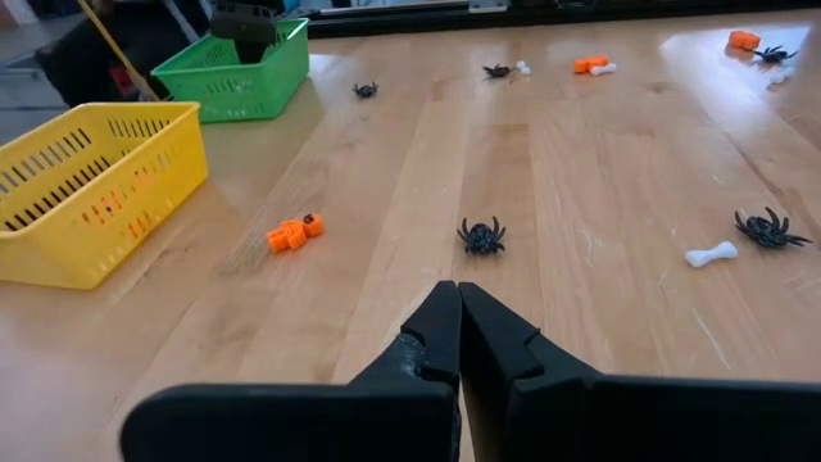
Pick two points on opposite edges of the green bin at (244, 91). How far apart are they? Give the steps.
Real size ~ 14.7 cm
Opposite edges: (169, 90), (307, 63)
Size in the image = sqrt((307 - 169)**2 + (90 - 63)**2) = 141 px
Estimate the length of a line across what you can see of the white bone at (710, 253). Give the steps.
Real size ~ 2.7 cm
Opposite edges: (687, 260), (736, 247)
Size in the image = sqrt((736 - 687)**2 + (260 - 247)**2) = 51 px
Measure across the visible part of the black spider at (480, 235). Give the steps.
Real size ~ 2.4 cm
Opposite edges: (461, 236), (503, 234)
Size in the image = sqrt((503 - 461)**2 + (236 - 234)**2) = 42 px
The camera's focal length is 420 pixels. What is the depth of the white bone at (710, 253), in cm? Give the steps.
Depth = focal length * real size / size in the image = 420 * 2.7 / 51 = 22.2 cm
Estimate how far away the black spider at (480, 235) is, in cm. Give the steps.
Depth = focal length * real size / size in the image = 420 * 2.4 / 42 = 24.0 cm
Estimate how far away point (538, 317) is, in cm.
19.5
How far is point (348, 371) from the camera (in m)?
0.184
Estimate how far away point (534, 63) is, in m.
0.438
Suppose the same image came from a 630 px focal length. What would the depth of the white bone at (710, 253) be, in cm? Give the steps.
Depth = focal length * real size / size in the image = 630 * 2.7 / 51 = 33.4 cm
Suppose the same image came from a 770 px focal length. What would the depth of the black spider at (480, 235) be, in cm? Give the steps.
Depth = focal length * real size / size in the image = 770 * 2.4 / 42 = 44.0 cm
